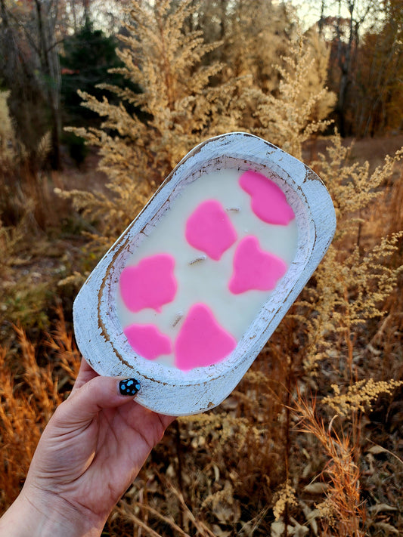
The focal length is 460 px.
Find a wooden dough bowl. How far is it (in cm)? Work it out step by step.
Pixel: (110, 268)
Edge pixels: (128, 374), (296, 159)
Size in the image = sqrt((296 - 128)^2 + (374 - 159)^2) = 273 px
Actual size: about 20.7 cm
Distance from the camera = focal length * actual size / size in the image = 460 * 20.7 / 273 = 34.9 cm
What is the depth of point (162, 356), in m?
0.354
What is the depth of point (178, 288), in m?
0.365
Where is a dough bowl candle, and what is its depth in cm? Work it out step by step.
Pixel: (205, 273)
Edge pixels: (128, 375), (293, 158)
Size in the image = sqrt((293 - 128)^2 + (375 - 158)^2) = 273 px
Actual size: about 21.3 cm
Distance from the camera = focal length * actual size / size in the image = 460 * 21.3 / 273 = 35.9 cm
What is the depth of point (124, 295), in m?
0.359
